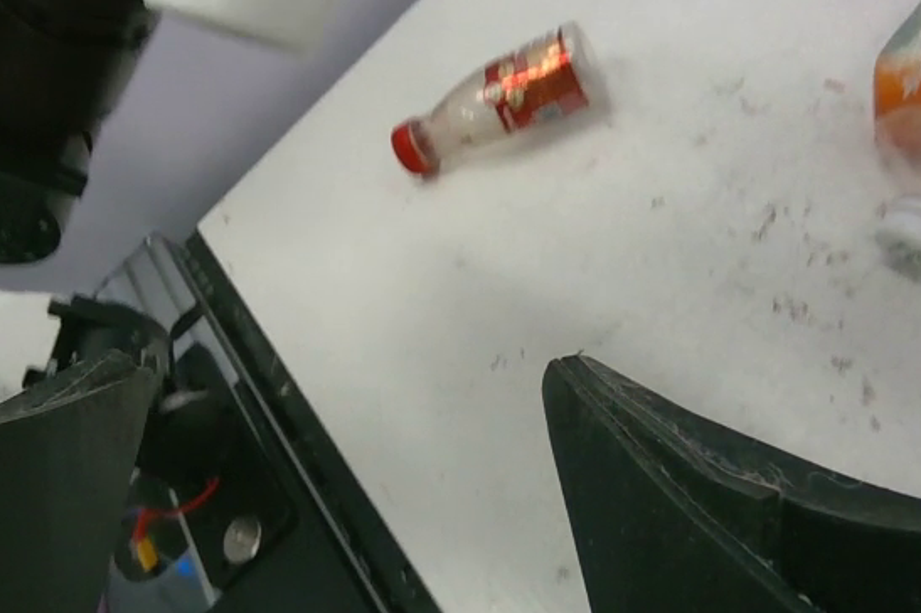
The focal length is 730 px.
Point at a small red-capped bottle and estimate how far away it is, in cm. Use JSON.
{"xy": [500, 95], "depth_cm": 47.8}
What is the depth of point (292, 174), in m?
0.657
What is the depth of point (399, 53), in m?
0.662
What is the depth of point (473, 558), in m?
0.371
